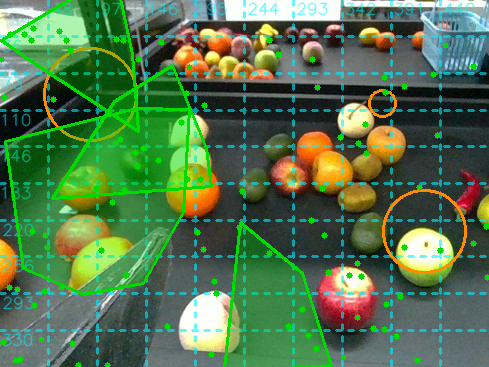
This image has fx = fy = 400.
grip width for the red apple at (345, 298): 7.9 centimeters
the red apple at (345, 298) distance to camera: 51.3 centimeters
